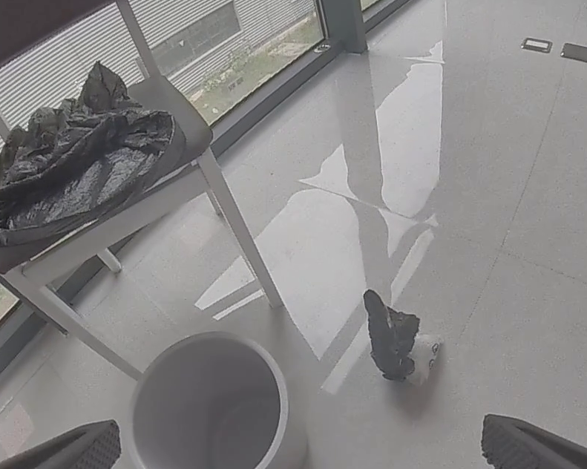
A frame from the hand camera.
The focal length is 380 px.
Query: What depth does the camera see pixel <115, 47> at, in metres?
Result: 0.877 m
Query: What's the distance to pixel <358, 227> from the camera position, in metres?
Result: 0.911 m
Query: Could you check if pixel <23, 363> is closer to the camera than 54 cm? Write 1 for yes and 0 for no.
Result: 0
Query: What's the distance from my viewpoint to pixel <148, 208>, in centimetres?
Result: 53.6 cm
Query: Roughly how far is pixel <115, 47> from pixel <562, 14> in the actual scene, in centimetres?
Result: 194.1 cm
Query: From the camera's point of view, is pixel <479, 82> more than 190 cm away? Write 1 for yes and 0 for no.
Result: 0
